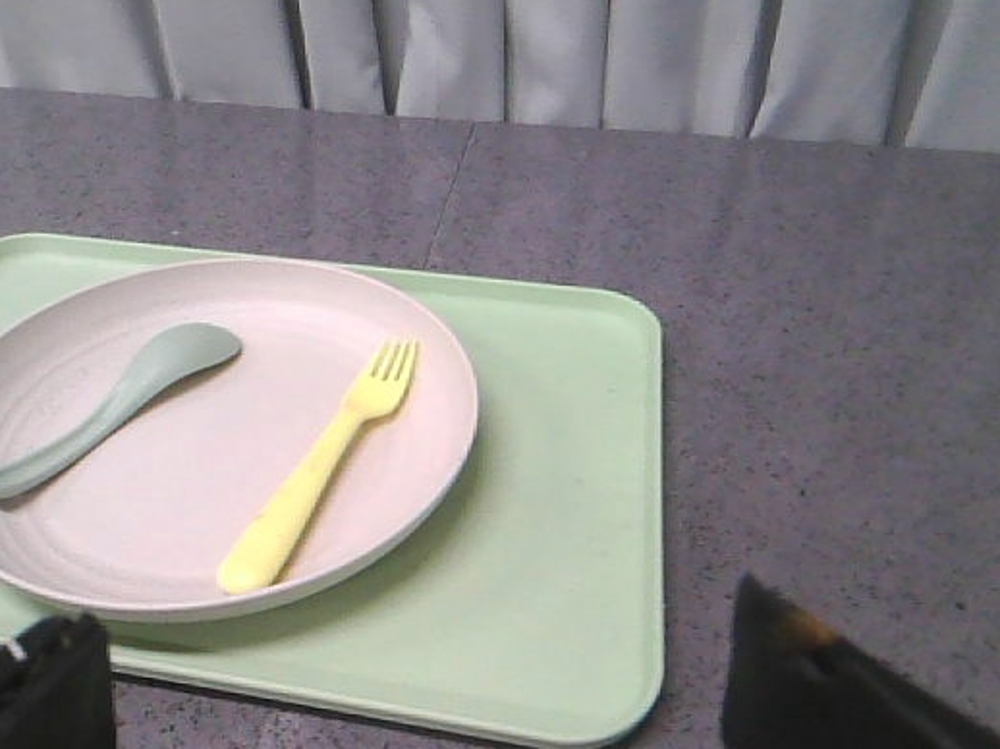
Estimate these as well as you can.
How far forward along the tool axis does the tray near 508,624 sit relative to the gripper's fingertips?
19.4 cm
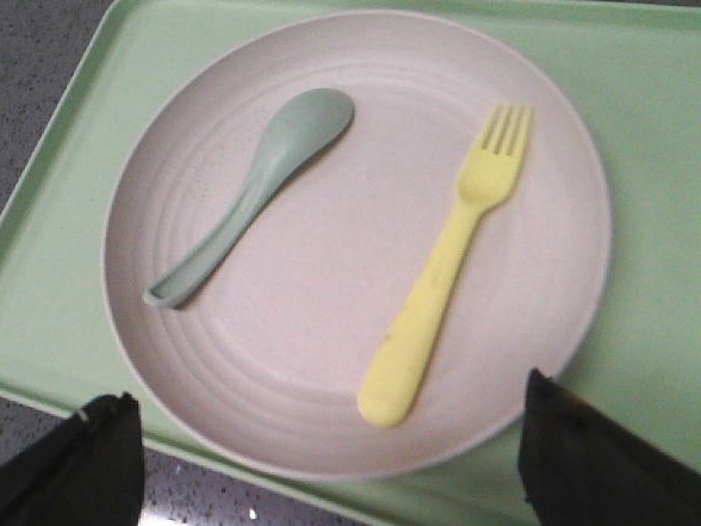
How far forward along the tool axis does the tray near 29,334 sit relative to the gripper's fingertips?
17.1 cm
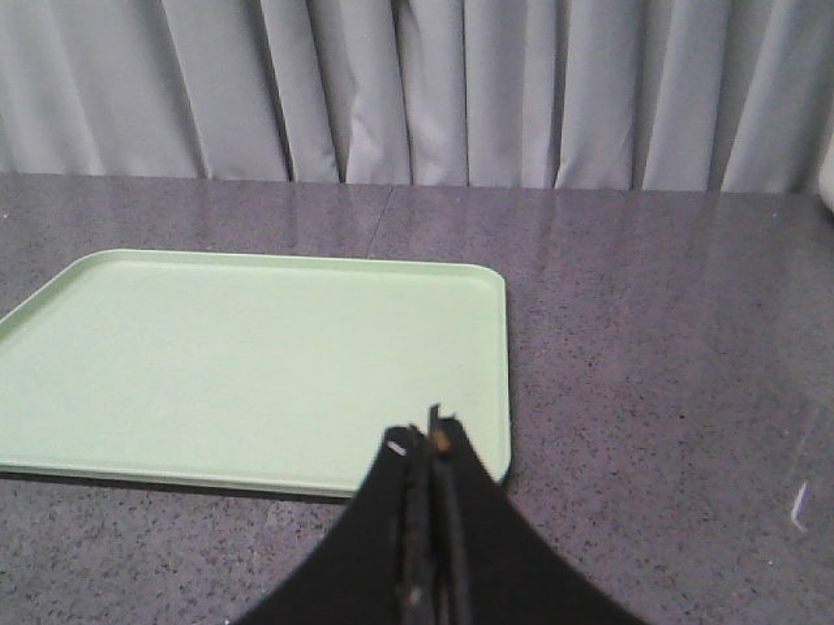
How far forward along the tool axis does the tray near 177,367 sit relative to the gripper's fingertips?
29.4 cm
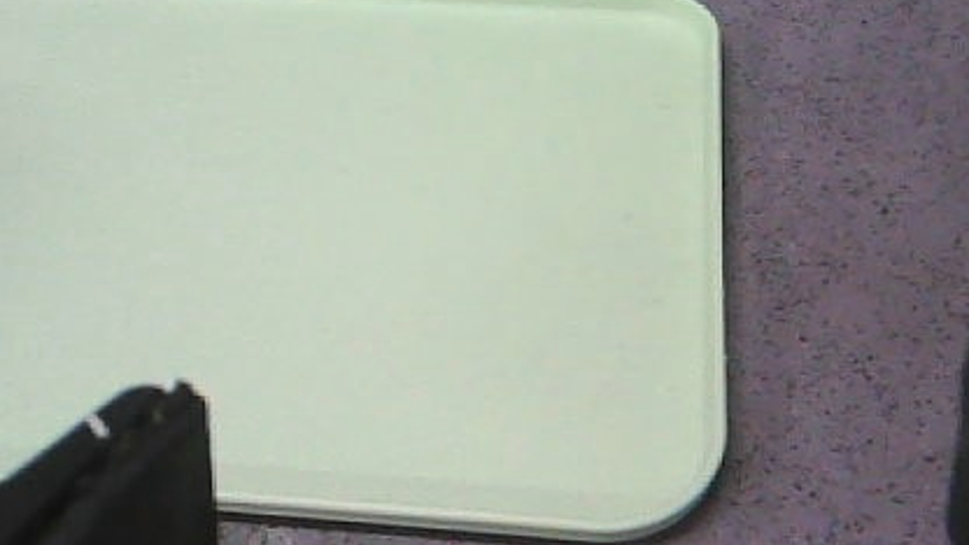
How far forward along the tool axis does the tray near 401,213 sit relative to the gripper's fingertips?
26.7 cm
